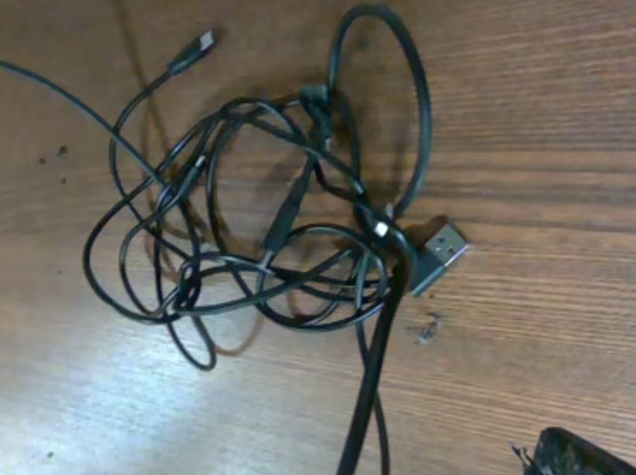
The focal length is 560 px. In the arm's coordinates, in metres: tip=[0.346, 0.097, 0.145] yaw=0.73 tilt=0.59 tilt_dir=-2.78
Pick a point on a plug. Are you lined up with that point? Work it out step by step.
Plug: pixel (442, 248)
Where the gripper would land: (476, 264)
Gap right in the picture: about -0.013 m
Gap up in the picture: about 0.005 m
Picture right, in the arm's axes = (cos(yaw), sin(yaw)) = (cos(0.73), sin(0.73)) = (0.745, 0.667)
Picture up, in the arm's axes = (-sin(yaw), cos(yaw)) = (-0.667, 0.745)
Move = gap right * picture right + gap up * picture up = -0.013 * (0.745, 0.667) + 0.005 * (-0.667, 0.745) = (-0.013, -0.005) m
Goal = tip + move = (0.346, 0.097) + (-0.013, -0.005) = (0.333, 0.092) m
Length of the move = sqrt((-0.013)^2 + (-0.005)^2) = 0.014 m
Lined up (within 0.02 m)? 0.014 < 0.02, so yes
